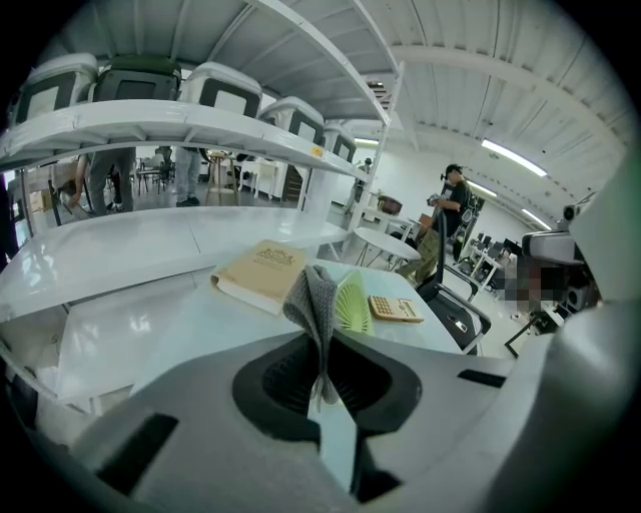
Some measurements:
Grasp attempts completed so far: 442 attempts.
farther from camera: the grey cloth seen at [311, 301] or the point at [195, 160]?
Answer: the point at [195, 160]
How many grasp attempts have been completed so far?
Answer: 442 attempts.
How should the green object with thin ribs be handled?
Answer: Gently, to avoid bending its ribs.
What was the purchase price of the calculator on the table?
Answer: The photo cannot show its price.
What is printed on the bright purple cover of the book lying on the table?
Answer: The book's cover is tan, not purple.
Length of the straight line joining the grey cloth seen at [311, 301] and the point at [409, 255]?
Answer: 92.6 cm
